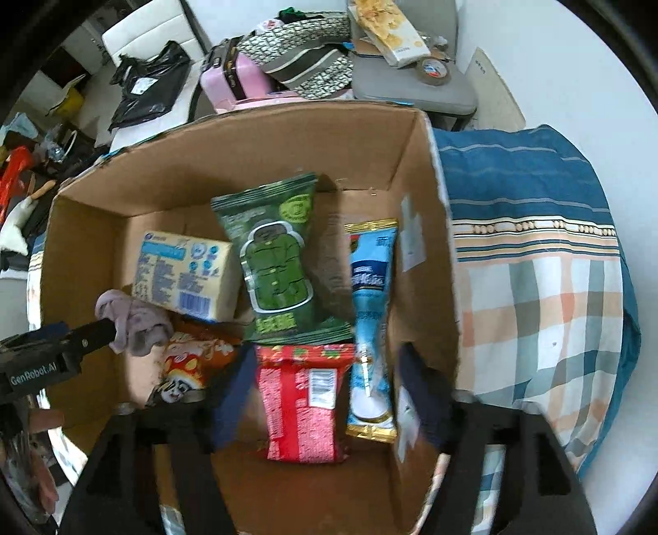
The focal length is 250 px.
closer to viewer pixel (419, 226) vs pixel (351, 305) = pixel (419, 226)
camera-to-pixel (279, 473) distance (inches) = 6.0
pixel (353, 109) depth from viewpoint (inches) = 4.4
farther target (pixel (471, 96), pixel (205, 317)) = pixel (471, 96)
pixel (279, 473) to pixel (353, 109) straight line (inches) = 9.8
